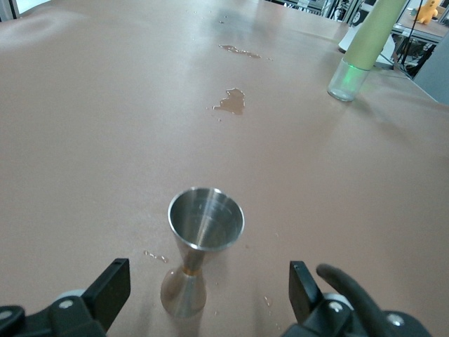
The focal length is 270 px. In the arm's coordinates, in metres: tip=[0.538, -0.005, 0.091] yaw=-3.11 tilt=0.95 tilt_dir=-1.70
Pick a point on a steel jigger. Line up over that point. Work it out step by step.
Steel jigger: at (200, 249)
Spot straight below the gripper: (191, 330)
Offset right in the image ≈ -0.009 m (measured in the arm's xy plane; from this camera angle, the point appears right of the landing spot)
Offset up in the image ≈ 0.006 m
Image right, in the arm's axes = (cos(yaw), sin(yaw)) = (cos(-3.11), sin(-3.11)) = (-1.000, -0.032)
Image up, in the arm's axes = (-sin(yaw), cos(yaw)) = (0.032, -1.000)
Move = offset right * image right + offset up * image up = -0.009 * (-1.000, -0.032) + 0.006 * (0.032, -1.000) = (0.009, -0.006) m
New position = tip + move = (0.538, -0.005) + (0.009, -0.006) = (0.547, -0.011) m
Length of the move = sqrt(0.009^2 + (-0.006)^2) = 0.011 m
Already lined up (within 0.02 m)? 0.011 < 0.02, so yes
